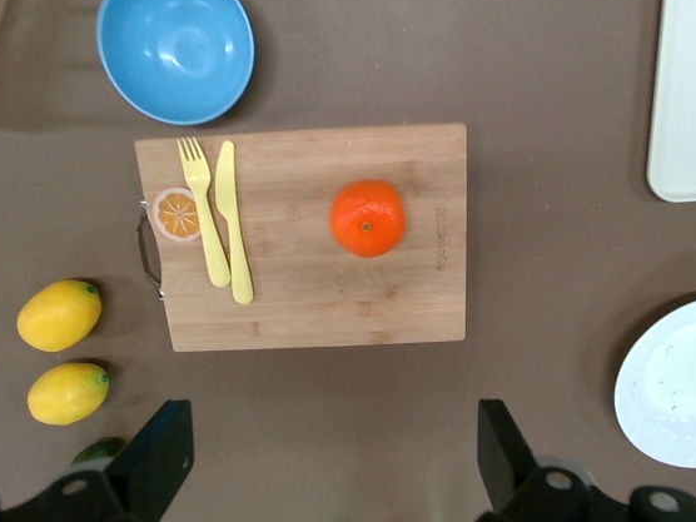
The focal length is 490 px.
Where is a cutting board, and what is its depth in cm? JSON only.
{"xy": [322, 296], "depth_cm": 52.9}
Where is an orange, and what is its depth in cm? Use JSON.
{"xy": [367, 214], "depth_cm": 44.2}
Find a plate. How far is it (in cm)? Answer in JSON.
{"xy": [690, 383], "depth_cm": 56.7}
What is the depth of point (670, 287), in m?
0.539
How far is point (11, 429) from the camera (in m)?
0.594
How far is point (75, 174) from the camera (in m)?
0.504
